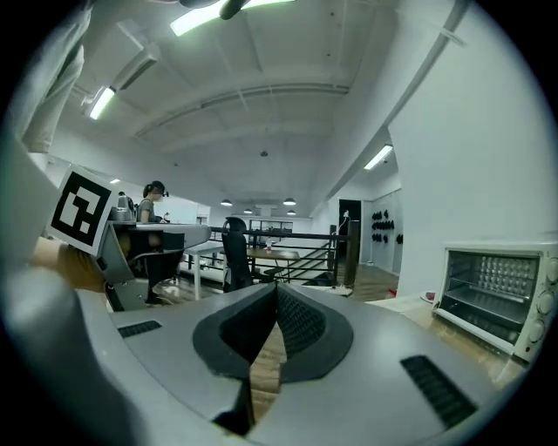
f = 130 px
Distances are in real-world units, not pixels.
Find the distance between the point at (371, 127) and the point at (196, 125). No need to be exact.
It's about 3.59 metres.
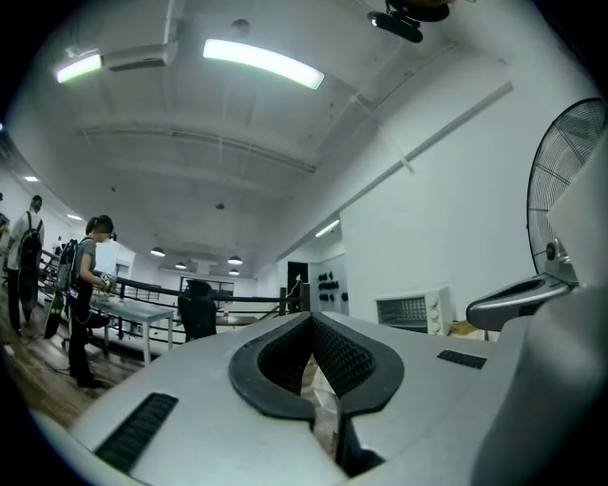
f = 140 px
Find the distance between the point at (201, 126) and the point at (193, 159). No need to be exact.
It's about 0.97 metres.
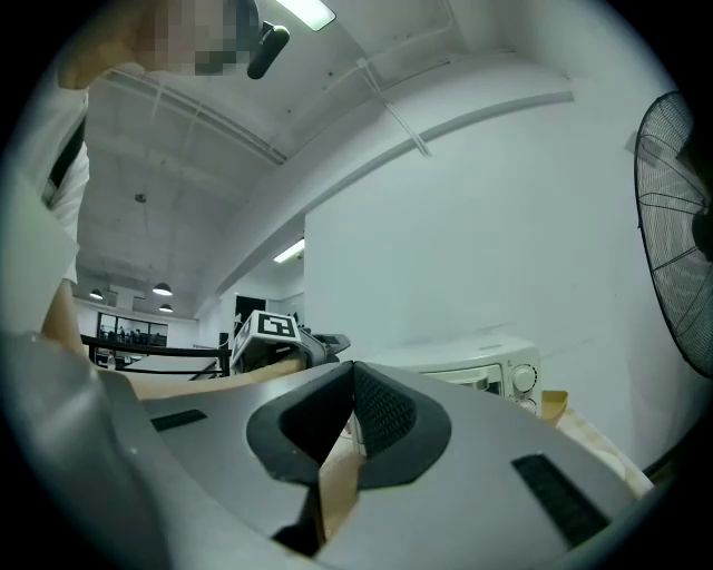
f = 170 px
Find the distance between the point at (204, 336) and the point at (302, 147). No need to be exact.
It's about 5.15 metres.
